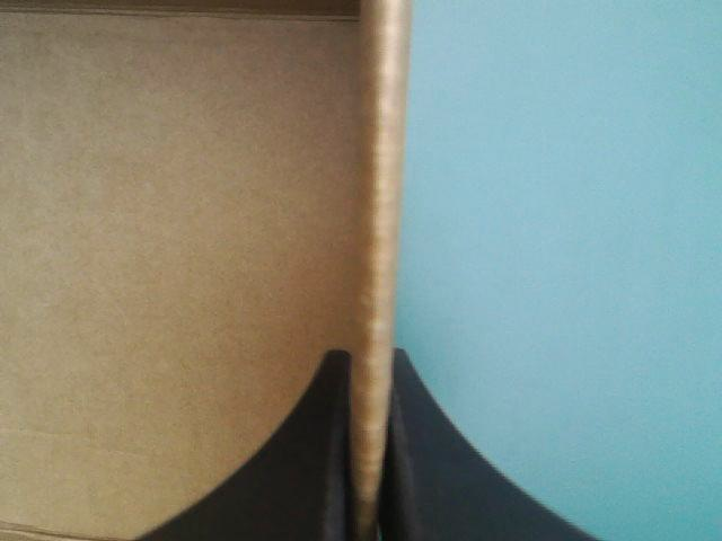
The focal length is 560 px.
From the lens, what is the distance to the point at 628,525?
10.37 inches

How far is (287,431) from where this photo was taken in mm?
86

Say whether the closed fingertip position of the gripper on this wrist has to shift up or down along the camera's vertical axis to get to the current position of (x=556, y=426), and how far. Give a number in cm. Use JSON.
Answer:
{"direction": "down", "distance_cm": 5.5}

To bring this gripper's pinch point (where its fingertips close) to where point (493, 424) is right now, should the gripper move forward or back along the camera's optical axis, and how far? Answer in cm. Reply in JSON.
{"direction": "forward", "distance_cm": 14.5}

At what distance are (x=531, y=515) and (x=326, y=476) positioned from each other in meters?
0.026

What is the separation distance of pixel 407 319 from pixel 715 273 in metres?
0.154

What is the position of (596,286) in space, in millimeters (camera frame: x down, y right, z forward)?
(21, 116, 275)

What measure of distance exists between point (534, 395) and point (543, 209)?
3.58 inches

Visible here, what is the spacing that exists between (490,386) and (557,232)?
83 mm

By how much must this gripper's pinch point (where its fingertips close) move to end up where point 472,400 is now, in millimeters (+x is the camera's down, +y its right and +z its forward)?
(43, 53, 146)

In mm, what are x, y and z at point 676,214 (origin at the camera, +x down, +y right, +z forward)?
(-15, 158, 280)

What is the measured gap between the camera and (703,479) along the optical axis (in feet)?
0.875

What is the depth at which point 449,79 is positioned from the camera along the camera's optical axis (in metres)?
0.287

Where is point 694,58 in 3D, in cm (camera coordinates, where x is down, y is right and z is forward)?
(-9.6, 17.2, 28.9)

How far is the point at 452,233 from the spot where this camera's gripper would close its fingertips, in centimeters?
16.6

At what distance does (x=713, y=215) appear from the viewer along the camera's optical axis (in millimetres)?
281

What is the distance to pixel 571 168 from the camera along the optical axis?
28.2 cm

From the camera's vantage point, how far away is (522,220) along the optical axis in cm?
27.9

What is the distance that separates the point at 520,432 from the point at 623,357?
0.062m

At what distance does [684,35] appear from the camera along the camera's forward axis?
0.952 feet

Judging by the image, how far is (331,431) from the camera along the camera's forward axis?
0.085 meters
